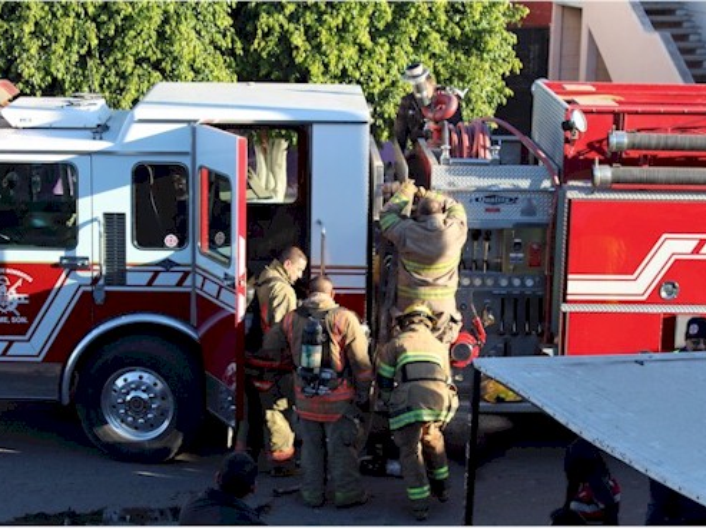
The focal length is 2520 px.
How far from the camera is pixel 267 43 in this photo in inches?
932

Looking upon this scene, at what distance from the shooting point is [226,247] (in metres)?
15.6

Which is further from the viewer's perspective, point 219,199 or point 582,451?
point 219,199

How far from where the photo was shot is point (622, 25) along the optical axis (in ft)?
114

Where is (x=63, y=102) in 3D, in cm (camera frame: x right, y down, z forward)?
(-201, -113, 1748)

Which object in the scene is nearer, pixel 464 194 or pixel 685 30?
pixel 464 194

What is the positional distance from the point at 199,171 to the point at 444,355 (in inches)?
85.4

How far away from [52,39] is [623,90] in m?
6.55

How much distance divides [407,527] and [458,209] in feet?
7.08

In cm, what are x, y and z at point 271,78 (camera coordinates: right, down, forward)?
(-78, -179, 2423)

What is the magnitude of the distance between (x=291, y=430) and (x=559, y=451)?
2.03 m

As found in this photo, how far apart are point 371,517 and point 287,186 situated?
2.80 m

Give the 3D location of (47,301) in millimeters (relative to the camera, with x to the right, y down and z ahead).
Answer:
(-1938, 232, 16012)

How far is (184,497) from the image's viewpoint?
15.5m

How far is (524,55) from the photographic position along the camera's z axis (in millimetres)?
35237

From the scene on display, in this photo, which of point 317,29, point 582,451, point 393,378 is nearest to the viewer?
point 582,451

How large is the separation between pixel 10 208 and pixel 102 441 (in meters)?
1.60

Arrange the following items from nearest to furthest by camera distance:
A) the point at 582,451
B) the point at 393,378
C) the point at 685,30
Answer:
the point at 582,451 < the point at 393,378 < the point at 685,30

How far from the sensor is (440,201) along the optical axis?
15672 mm

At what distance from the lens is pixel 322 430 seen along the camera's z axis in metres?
15.0

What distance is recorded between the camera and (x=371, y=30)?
2400 centimetres

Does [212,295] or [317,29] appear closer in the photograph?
[212,295]

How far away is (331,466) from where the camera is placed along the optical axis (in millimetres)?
15000
